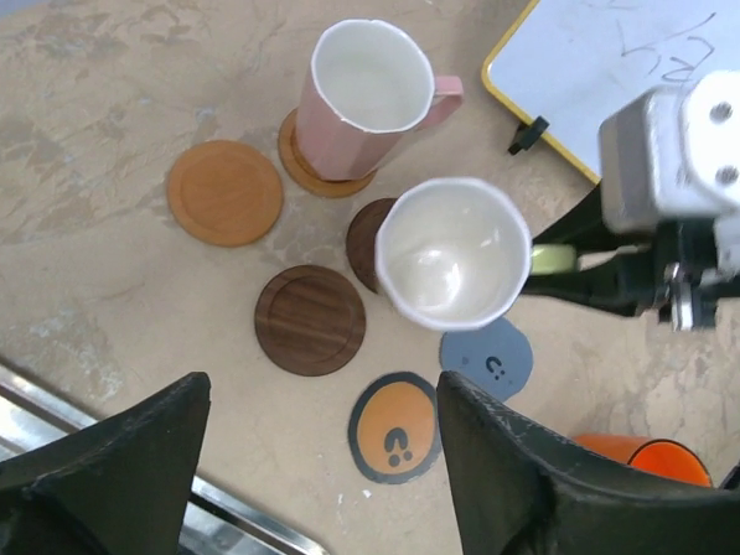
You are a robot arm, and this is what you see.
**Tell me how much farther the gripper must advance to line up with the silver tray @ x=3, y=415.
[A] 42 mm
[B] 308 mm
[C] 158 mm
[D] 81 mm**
D

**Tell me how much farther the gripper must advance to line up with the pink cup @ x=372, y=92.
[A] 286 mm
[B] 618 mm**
A

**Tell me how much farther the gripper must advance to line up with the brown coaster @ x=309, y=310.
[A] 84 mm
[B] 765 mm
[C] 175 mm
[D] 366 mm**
C

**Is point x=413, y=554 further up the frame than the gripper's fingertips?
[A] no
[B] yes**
A

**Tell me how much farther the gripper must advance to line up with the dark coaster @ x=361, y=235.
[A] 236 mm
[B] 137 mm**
A

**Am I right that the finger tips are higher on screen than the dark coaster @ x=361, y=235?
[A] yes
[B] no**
B

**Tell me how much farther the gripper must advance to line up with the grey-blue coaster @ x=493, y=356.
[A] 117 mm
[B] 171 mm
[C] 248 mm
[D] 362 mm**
B

